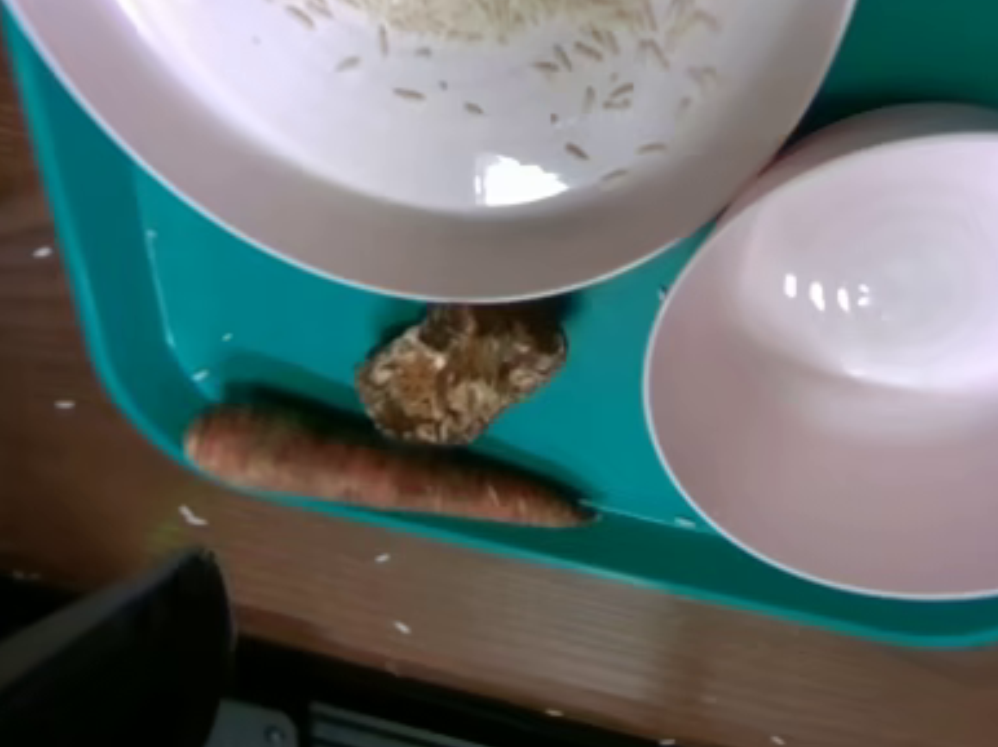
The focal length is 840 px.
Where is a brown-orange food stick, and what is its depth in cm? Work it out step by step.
Pixel: (262, 445)
Edge pixels: (188, 432), (575, 500)
Apparent size = sqrt((575 - 188)^2 + (500 - 432)^2) = 393 px
True size: about 12.3 cm
Distance from the camera = focal length * true size / apparent size = 840 * 12.3 / 393 = 26.3 cm
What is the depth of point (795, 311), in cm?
21.9
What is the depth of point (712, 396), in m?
0.206
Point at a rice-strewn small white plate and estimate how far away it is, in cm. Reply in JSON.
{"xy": [487, 189], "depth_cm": 21.5}
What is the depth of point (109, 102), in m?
0.201
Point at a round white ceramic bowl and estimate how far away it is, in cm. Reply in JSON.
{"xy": [963, 352], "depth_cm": 21.9}
